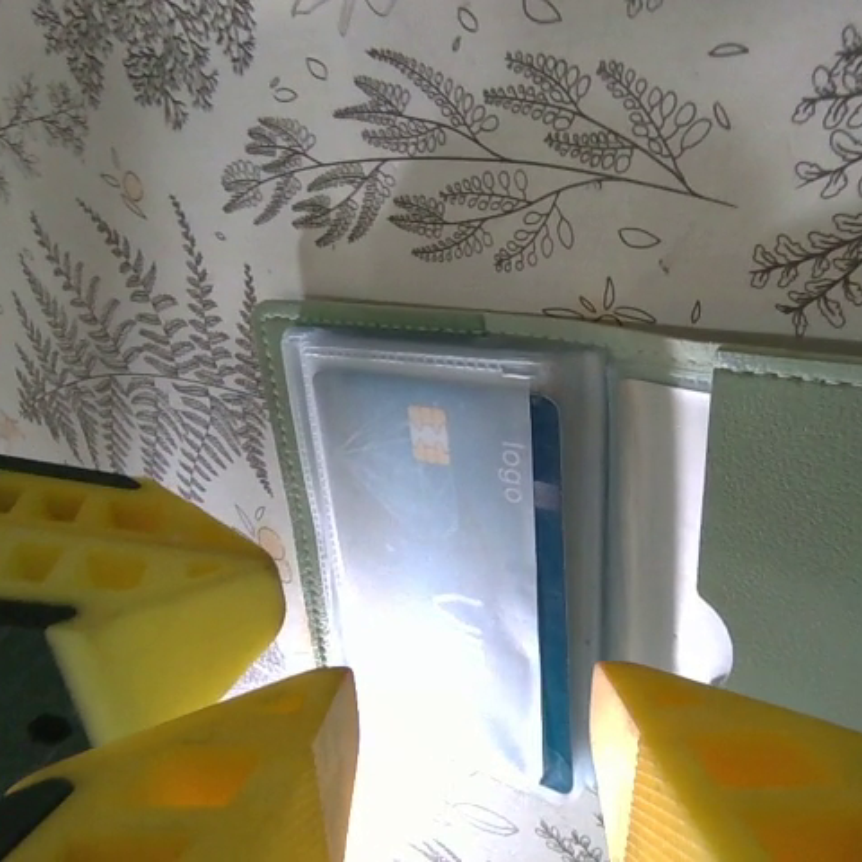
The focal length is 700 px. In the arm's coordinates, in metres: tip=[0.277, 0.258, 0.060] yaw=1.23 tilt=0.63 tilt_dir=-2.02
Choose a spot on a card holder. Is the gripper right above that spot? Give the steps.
Card holder: pixel (855, 539)
Spot straight below the gripper: (617, 550)
Gap right in the image ≈ 0.036 m
Gap up in the image ≈ 0.012 m
Image right, in the arm's axes = (cos(yaw), sin(yaw)) = (cos(1.23), sin(1.23)) = (0.334, 0.942)
Image up, in the arm's axes = (-sin(yaw), cos(yaw)) = (-0.942, 0.334)
Move = gap right × image right + gap up × image up = 0.036 × (0.334, 0.942) + 0.012 × (-0.942, 0.334) = (0.001, 0.038) m
Target = tip + move = (0.277, 0.258) + (0.001, 0.038) = (0.278, 0.296) m
Length of the move = √(0.001² + 0.038²) = 0.038 m
Lined up (within 0.02 m)? 0.038 ≥ 0.02, so no
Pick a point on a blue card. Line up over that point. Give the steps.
Blue card: pixel (426, 521)
Spot straight below the gripper: (617, 550)
Gap right in the image ≈ -0.035 m
Gap up in the image ≈ 0.000 m
Image right, in the arm's axes = (cos(yaw), sin(yaw)) = (cos(1.23), sin(1.23)) = (0.334, 0.942)
Image up, in the arm's axes = (-sin(yaw), cos(yaw)) = (-0.942, 0.334)
Move = gap right × image right + gap up × image up = -0.035 × (0.334, 0.942) + 0.000 × (-0.942, 0.334) = (-0.012, -0.033) m
Target = tip + move = (0.277, 0.258) + (-0.012, -0.033) = (0.265, 0.225) m
Length of the move = √((-0.012)² + (-0.033)²) = 0.035 m
Lined up before moving (within 0.02 m)? 0.035 ≥ 0.02, so no
